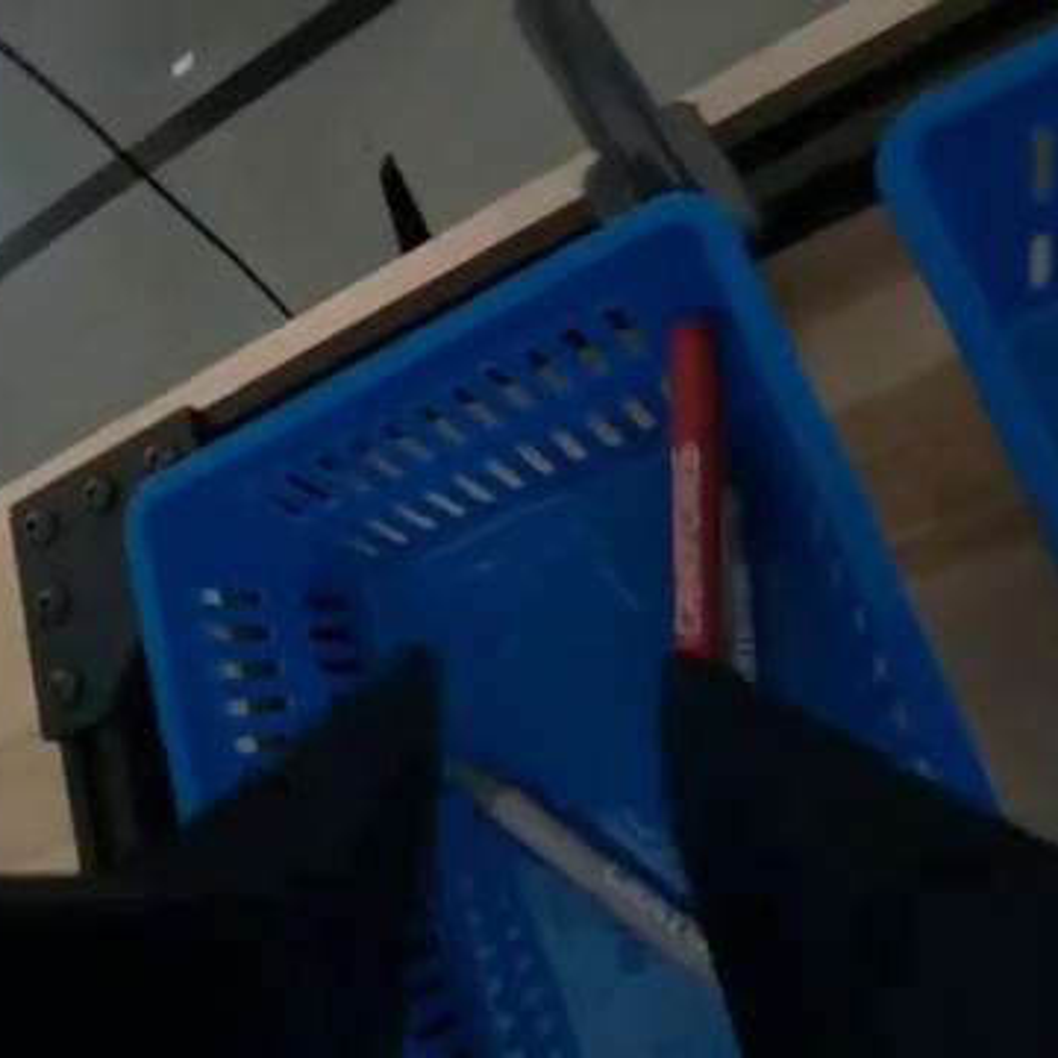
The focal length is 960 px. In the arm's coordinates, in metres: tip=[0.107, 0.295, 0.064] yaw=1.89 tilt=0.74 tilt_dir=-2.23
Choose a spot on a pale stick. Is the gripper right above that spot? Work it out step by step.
Pale stick: pixel (548, 847)
Where the gripper would land: (717, 730)
Offset right in the picture ~ -0.031 m
Offset up in the picture ~ -0.021 m
Picture right, in the arm's axes = (cos(yaw), sin(yaw)) = (cos(1.89), sin(1.89)) = (-0.314, 0.949)
Picture up, in the arm's axes = (-sin(yaw), cos(yaw)) = (-0.949, -0.314)
Move = offset right * picture right + offset up * picture up = -0.031 * (-0.314, 0.949) + (-0.021) * (-0.949, -0.314) = (0.030, -0.023) m
Goal = tip + move = (0.107, 0.295) + (0.030, -0.023) = (0.137, 0.272) m
Length of the move = sqrt(0.030**2 + (-0.023)**2) = 0.038 m
Lined up (within 0.02 m)? 0.038 >= 0.02, so no
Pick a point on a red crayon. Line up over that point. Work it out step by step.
Red crayon: pixel (686, 530)
Where the gripper would land: (717, 730)
Offset right in the picture ~ 0.006 m, ignoring height (the point only appears left of the landing spot because of the viewpoint)
Offset up in the picture ~ 0.028 m
Picture right, in the arm's axes = (cos(yaw), sin(yaw)) = (cos(1.89), sin(1.89)) = (-0.314, 0.949)
Picture up, in the arm's axes = (-sin(yaw), cos(yaw)) = (-0.949, -0.314)
Move = offset right * picture right + offset up * picture up = 0.006 * (-0.314, 0.949) + 0.028 * (-0.949, -0.314) = (-0.028, -0.003) m
Goal = tip + move = (0.107, 0.295) + (-0.028, -0.003) = (0.079, 0.292) m
Length of the move = sqrt((-0.028)**2 + (-0.003)**2) = 0.028 m
Lined up before moving (within 0.02 m)? 0.028 >= 0.02, so no
